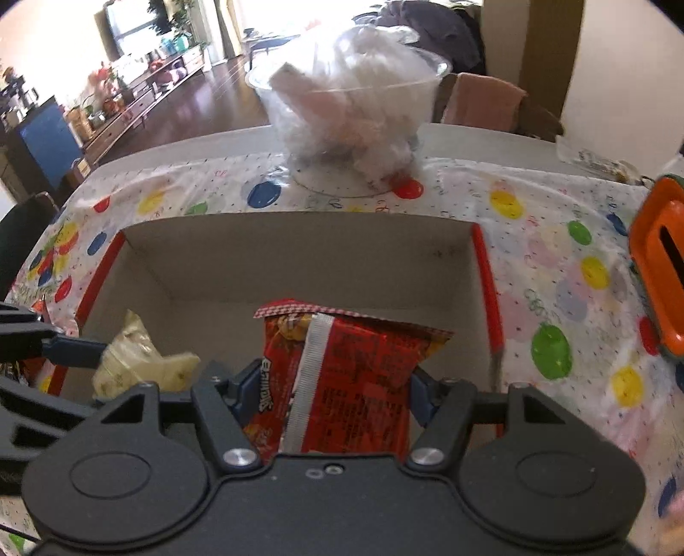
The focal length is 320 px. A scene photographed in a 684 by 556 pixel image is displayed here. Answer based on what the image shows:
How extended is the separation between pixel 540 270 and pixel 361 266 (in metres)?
0.20

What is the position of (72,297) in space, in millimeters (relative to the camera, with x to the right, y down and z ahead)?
(-364, 8, 327)

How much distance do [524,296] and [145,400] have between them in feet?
1.02

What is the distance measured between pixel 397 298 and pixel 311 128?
0.21 metres

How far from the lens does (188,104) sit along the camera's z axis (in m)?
2.74

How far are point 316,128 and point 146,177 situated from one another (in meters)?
0.34

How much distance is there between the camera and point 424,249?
0.698 ft

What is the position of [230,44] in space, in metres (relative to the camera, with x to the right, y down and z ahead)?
(-1.520, -3.553, 3.361)

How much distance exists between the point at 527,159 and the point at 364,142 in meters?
0.29

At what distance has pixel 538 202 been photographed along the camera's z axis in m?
0.34

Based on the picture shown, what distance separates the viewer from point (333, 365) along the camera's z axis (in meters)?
0.12

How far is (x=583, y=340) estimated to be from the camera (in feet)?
0.78

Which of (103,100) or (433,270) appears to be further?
(103,100)

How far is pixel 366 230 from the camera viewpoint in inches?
8.20

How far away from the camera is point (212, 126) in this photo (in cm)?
228.9

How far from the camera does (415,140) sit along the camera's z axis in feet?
1.08

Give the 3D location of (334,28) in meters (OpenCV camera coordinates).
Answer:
(-0.002, -0.273, 0.247)

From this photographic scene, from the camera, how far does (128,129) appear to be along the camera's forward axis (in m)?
2.35

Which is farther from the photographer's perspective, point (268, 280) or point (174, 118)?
point (174, 118)

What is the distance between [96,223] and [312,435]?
20.46 inches

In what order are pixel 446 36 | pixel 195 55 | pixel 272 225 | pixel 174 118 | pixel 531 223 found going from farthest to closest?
pixel 195 55, pixel 174 118, pixel 446 36, pixel 531 223, pixel 272 225

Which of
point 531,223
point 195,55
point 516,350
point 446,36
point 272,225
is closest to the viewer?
point 272,225
